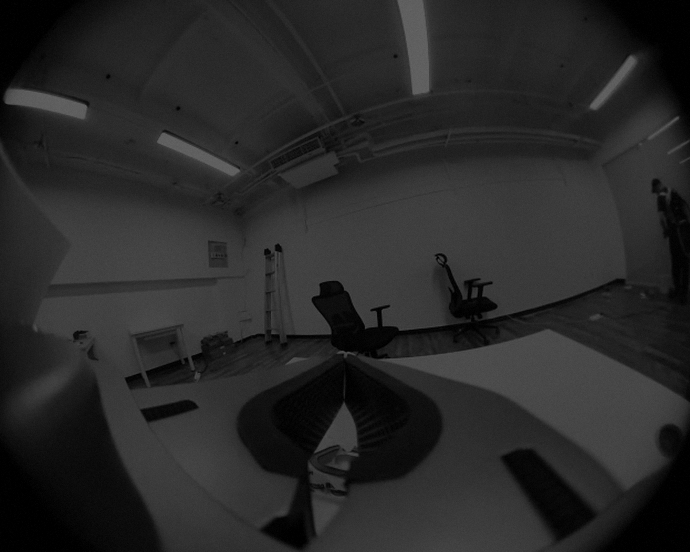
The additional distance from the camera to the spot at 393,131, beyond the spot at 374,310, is 1 ft.
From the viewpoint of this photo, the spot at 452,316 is 7 ft away.
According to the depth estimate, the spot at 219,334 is 9 ft from the camera.
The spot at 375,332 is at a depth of 5 ft.
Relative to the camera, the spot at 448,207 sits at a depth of 7 ft.
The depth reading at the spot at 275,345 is 9 ft.
